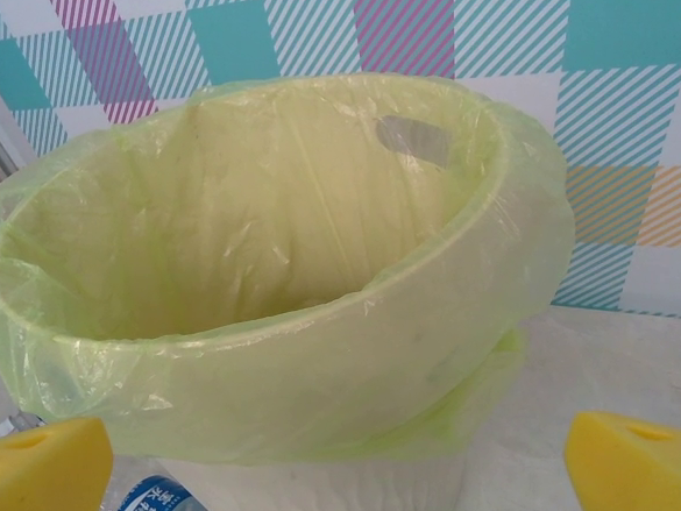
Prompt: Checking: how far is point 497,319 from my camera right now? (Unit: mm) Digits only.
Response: 170

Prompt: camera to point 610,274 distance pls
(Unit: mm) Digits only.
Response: 491

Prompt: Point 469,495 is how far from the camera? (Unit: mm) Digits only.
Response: 374

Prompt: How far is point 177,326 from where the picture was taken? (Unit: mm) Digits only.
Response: 370

